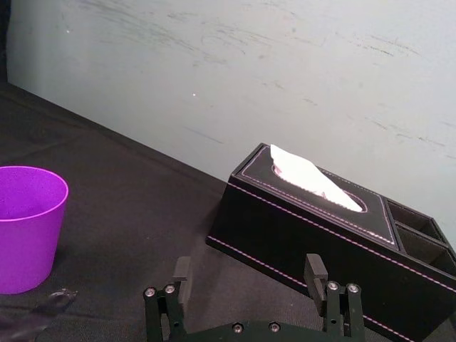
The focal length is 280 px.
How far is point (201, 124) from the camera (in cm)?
71.6
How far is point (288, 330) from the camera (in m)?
0.117
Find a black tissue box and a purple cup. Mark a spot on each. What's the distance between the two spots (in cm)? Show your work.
Black tissue box: pixel (388, 249), depth: about 25.5 cm
Purple cup: pixel (33, 194), depth: about 22.4 cm
Gap across the image: about 30.8 cm
Depth gap = 25.5 - 22.4 = 3.1 cm
Straight-line distance = sqrt(gap across the image^2 + depth gap^2) = sqrt(30.8^2 + 3.1^2) = 31.0 cm
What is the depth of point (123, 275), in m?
0.254
